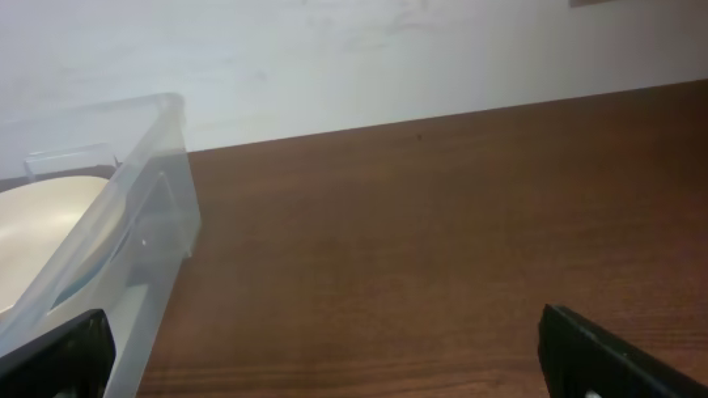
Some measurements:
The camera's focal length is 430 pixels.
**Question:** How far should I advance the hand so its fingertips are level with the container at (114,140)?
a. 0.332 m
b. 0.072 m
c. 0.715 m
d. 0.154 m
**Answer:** a

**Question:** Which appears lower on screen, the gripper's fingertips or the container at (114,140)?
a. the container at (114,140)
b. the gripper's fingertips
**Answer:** b

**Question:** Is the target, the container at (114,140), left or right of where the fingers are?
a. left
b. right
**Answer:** a

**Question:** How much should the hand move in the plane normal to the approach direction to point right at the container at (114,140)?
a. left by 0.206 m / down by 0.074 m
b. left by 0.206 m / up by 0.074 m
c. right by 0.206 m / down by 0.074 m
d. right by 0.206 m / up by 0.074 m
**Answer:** a

